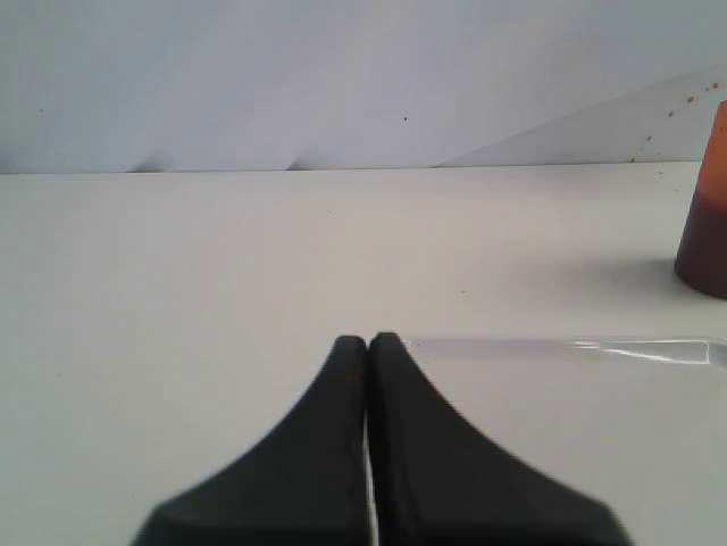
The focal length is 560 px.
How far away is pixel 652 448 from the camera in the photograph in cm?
33.7

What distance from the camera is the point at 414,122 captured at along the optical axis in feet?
2.216

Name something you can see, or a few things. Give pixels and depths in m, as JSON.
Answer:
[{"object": "bottle", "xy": [708, 217], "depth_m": 0.438}]

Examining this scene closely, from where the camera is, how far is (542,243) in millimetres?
542

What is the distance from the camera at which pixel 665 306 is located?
45.1cm

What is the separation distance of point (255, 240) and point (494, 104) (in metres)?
0.322

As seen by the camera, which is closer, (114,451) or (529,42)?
(114,451)

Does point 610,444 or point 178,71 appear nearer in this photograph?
point 610,444

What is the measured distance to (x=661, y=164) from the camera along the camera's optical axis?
0.687m

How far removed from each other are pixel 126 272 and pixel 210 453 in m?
0.248

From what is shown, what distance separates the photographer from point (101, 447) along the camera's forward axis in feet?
1.167

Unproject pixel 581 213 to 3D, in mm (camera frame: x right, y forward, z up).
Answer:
(230, 589, 36)

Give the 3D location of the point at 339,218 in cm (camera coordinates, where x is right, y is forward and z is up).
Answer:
(-2.5, 60.5, 3.1)

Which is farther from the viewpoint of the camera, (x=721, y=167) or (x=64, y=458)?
(x=721, y=167)

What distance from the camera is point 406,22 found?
24.15 inches

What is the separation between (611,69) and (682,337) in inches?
13.47

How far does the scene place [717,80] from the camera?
0.632 meters

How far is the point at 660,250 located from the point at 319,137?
397 millimetres
